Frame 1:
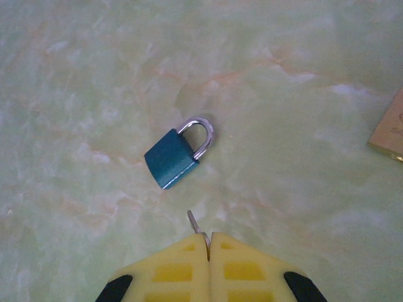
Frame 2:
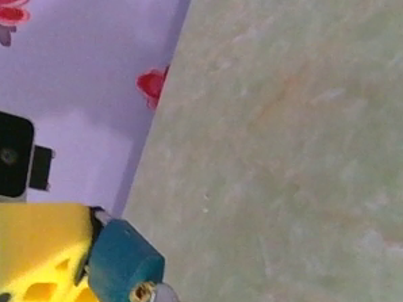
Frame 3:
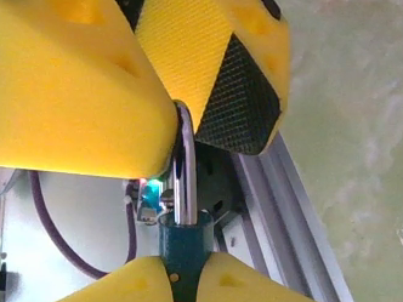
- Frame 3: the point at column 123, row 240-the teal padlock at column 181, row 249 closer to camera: the teal padlock at column 181, row 249
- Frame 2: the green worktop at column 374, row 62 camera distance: 32.5 centimeters
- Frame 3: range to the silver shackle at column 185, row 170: 9.2 centimeters
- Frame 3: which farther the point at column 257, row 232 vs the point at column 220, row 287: the point at column 257, row 232
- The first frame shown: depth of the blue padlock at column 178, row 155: 12.9 centimeters
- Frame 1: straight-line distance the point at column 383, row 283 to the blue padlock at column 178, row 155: 10.1 centimeters
